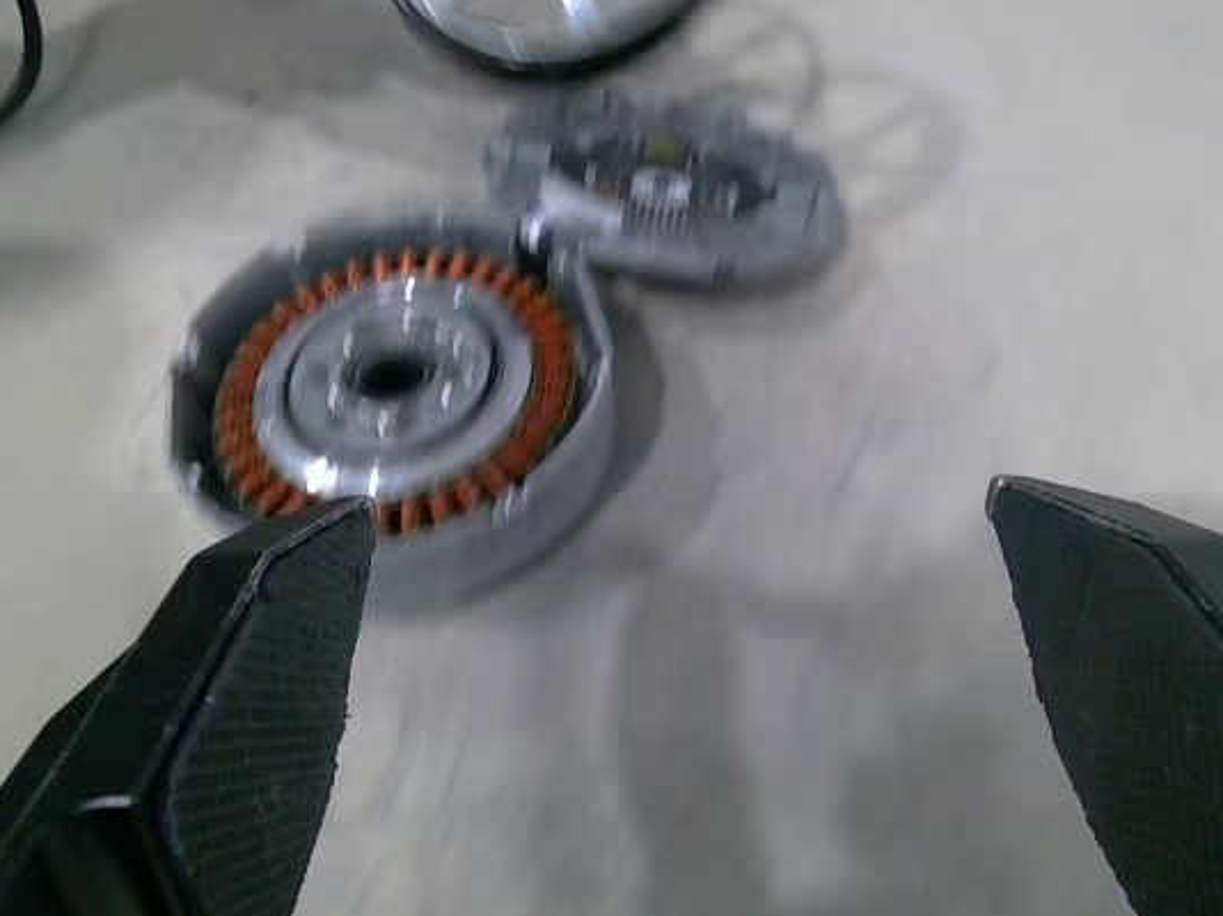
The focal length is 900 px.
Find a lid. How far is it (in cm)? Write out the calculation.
Position in the image: (676, 193)
Endpoints: (486, 166), (842, 215)
Size in the image = √((842 − 486)² + (215 − 166)²) = 359 px
Physical size ≈ 9.2 cm
Distance = focal length × physical size ÷ size in the image = 900 × 9.2 ÷ 359 = 23.1 cm
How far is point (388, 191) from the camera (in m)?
0.269
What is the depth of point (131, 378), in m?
0.237
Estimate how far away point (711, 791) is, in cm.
15.9
